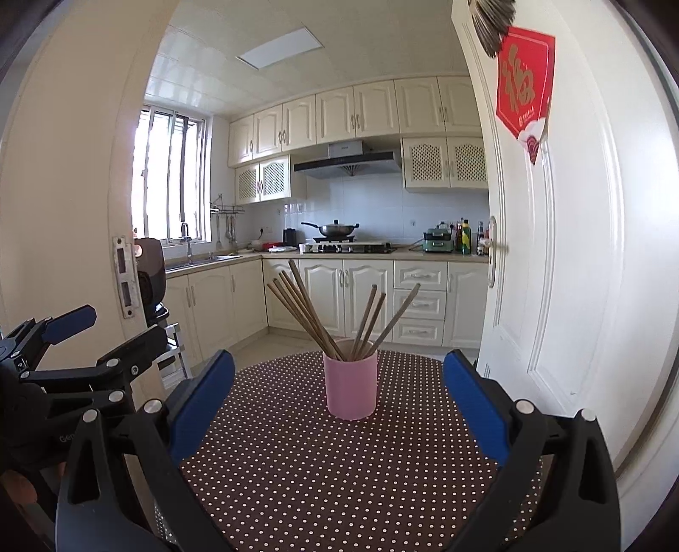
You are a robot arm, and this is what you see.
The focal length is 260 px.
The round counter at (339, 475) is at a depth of 25.2 centimeters.
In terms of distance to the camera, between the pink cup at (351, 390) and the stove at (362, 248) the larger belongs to the stove.
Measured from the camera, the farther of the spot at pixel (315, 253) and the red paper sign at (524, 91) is the spot at pixel (315, 253).
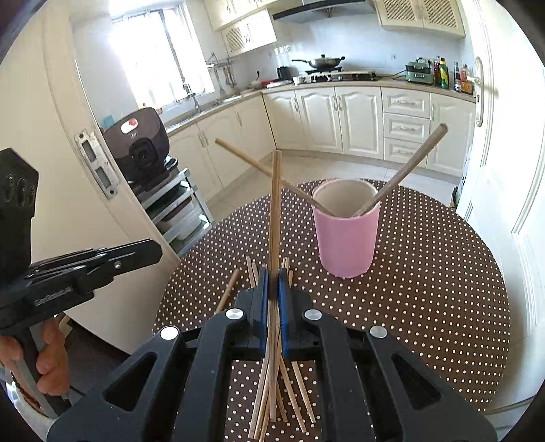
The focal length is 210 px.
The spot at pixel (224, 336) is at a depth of 6.5 centimeters.
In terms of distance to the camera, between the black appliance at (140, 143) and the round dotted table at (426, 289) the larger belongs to the black appliance.
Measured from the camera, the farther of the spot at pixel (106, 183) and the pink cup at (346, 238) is the spot at pixel (106, 183).
